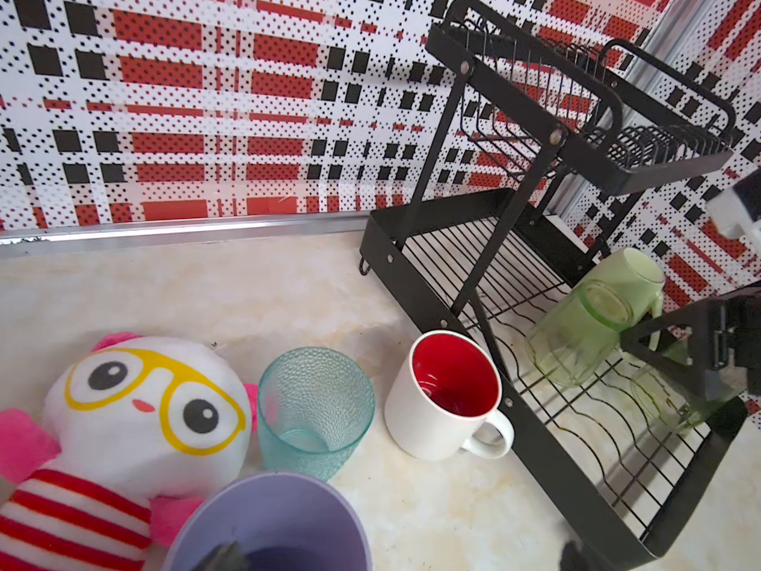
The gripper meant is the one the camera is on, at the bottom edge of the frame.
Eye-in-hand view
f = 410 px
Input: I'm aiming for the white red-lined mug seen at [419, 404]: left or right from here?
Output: right
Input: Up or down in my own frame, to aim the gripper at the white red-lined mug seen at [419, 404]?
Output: down
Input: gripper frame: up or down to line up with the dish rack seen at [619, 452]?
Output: down
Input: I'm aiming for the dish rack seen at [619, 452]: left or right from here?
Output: right
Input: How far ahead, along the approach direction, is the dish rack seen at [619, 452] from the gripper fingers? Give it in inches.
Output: 11.2
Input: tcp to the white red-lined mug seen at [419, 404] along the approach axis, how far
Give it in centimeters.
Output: 20.4
